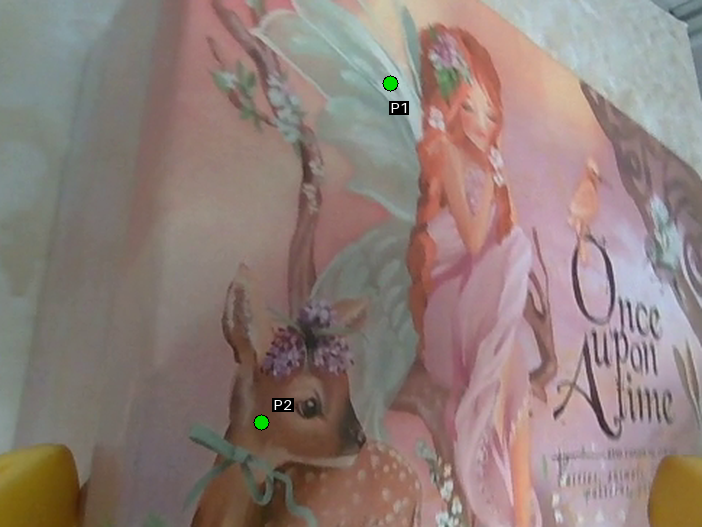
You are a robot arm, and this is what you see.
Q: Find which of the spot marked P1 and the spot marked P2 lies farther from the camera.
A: the spot marked P1
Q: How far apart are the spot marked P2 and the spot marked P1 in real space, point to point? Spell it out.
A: eight centimetres
